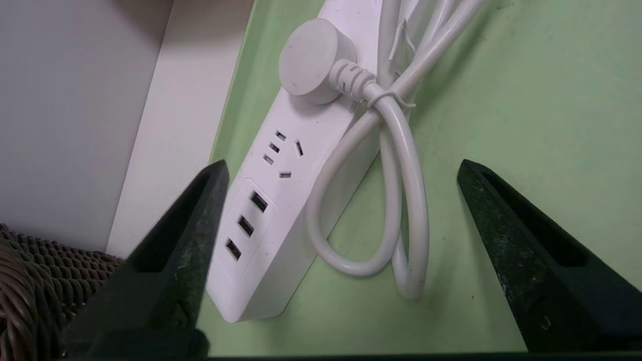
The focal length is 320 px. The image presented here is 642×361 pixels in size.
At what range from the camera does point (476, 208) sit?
0.11 m

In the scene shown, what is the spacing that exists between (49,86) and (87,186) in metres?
0.09

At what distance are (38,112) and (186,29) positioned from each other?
14.3 centimetres

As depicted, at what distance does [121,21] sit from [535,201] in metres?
0.36

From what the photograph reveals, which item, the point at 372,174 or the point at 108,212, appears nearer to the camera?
the point at 372,174

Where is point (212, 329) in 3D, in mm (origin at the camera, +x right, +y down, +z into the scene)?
(-66, 95, 202)

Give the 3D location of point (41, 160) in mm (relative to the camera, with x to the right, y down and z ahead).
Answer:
(-240, -16, 278)

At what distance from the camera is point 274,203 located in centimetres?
14.7

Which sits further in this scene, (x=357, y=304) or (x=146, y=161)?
(x=146, y=161)

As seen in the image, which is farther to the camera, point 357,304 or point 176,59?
point 176,59

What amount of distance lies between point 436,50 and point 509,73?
0.04 m

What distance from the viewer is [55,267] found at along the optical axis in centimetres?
20.5

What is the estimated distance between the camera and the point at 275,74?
20.5cm

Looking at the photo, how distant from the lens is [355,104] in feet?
0.42

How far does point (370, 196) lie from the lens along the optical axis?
0.15 meters

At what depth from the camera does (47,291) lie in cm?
16.8

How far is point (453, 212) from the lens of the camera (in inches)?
5.04

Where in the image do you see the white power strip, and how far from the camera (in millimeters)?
(300,165), 141 millimeters
